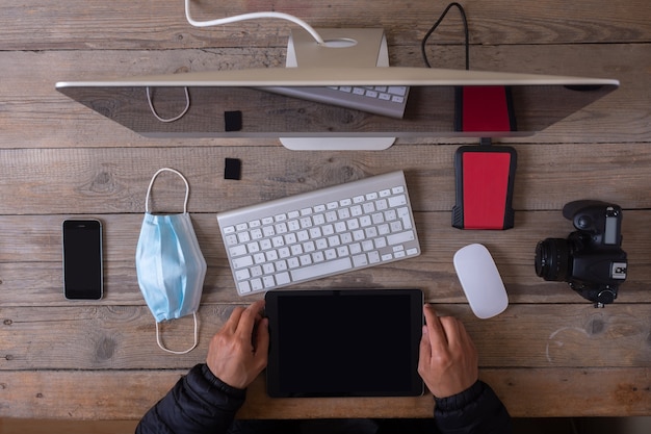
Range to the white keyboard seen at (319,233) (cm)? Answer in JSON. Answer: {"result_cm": 116.1}
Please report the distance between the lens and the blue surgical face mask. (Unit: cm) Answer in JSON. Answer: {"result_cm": 115.1}
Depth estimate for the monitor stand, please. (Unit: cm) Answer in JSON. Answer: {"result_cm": 102.7}
